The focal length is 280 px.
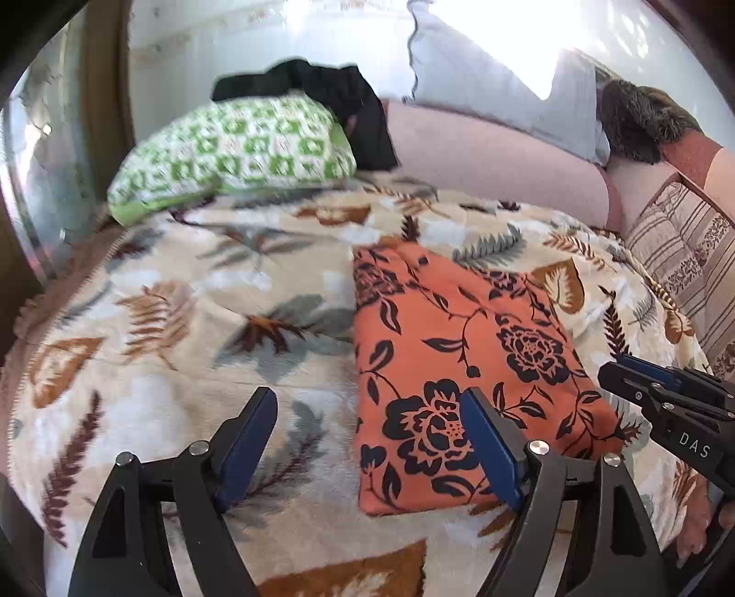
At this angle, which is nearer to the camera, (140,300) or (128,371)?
(128,371)

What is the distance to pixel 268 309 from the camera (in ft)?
0.980

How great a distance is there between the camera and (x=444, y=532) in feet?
0.508

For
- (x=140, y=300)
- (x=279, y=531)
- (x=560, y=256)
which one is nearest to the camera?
(x=279, y=531)

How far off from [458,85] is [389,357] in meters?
0.714

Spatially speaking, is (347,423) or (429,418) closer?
(429,418)

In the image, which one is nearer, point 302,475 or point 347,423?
point 302,475

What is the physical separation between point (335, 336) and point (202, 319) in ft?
0.492

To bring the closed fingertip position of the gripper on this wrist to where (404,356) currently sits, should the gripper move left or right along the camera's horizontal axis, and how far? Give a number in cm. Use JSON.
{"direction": "right", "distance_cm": 2.7}

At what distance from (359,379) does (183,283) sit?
0.918 ft

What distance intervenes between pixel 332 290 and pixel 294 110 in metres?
0.375

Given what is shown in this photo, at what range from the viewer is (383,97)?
66.1 cm

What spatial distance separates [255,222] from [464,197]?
0.432 m

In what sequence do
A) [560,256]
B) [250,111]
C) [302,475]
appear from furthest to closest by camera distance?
[560,256], [250,111], [302,475]

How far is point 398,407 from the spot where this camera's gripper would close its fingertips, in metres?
0.050

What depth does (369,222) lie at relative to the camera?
1.418ft

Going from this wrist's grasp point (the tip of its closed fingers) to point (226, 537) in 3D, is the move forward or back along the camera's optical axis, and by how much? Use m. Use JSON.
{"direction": "back", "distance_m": 0.090}

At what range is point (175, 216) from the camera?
1.371 feet

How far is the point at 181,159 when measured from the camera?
361 mm

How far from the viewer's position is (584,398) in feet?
0.604

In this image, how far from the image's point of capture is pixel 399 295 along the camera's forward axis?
243mm

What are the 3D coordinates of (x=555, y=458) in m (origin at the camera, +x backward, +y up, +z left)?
(-0.061, -0.042, -0.056)

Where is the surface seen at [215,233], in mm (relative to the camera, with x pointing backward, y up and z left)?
(-388, 130, 240)

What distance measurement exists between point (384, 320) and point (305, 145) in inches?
14.48

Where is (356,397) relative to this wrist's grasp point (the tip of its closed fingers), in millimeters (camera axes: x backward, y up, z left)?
(-104, -35, 8)

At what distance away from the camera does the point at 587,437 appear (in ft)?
0.497

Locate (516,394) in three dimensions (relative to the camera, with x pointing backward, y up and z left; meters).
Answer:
(-0.192, -0.061, -0.117)
